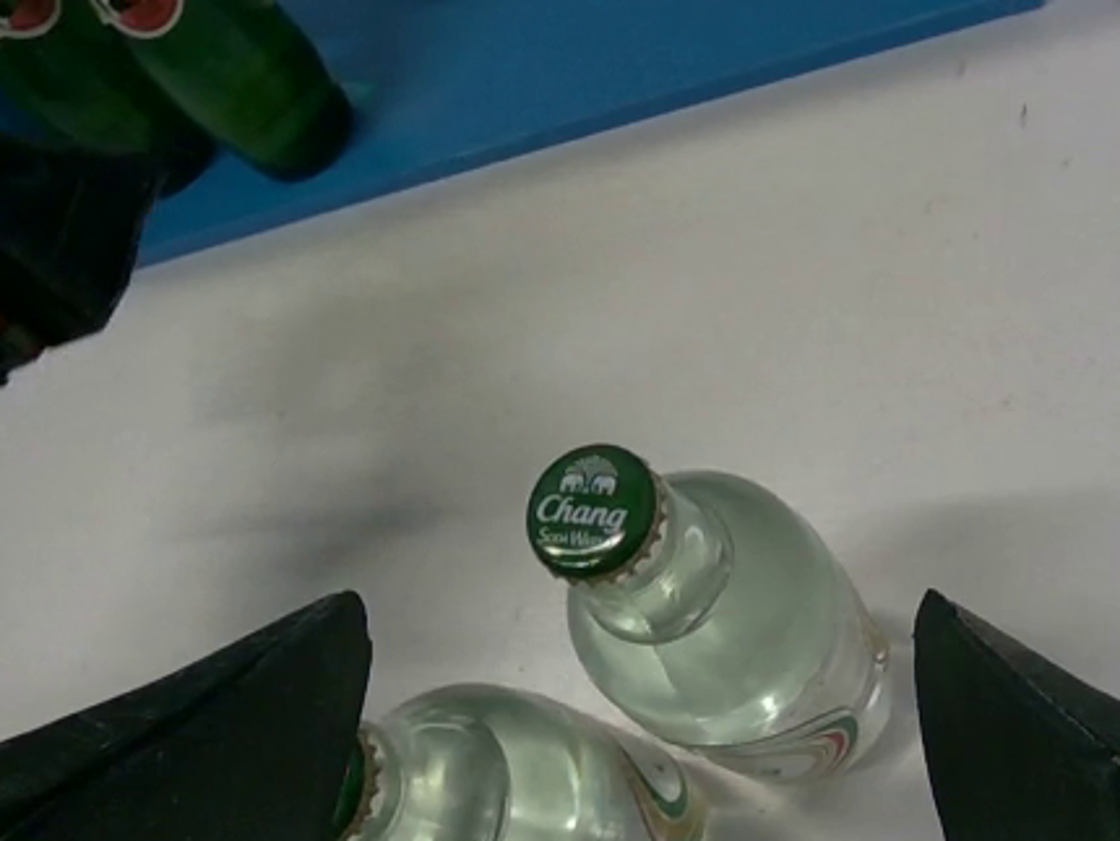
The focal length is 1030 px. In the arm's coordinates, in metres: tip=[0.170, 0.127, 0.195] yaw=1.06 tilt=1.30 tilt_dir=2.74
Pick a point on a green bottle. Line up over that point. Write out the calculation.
Green bottle: at (209, 35)
Spot straight below the gripper: (889, 790)
Gap right in the picture ≈ -0.251 m
Gap up in the picture ≈ 0.315 m
Picture right, in the arm's axes = (cos(yaw), sin(yaw)) = (cos(1.06), sin(1.06)) = (0.489, 0.872)
Picture up, in the arm's axes = (-sin(yaw), cos(yaw)) = (-0.872, 0.489)
Move = gap right × picture right + gap up × picture up = -0.251 × (0.489, 0.872) + 0.315 × (-0.872, 0.489) = (-0.397, -0.065) m
Goal = tip + move = (0.170, 0.127) + (-0.397, -0.065) = (-0.227, 0.062) m
Length of the move = √((-0.397)² + (-0.065)²) = 0.402 m
Lined up before moving (within 0.02 m)? 0.402 ≥ 0.02, so no
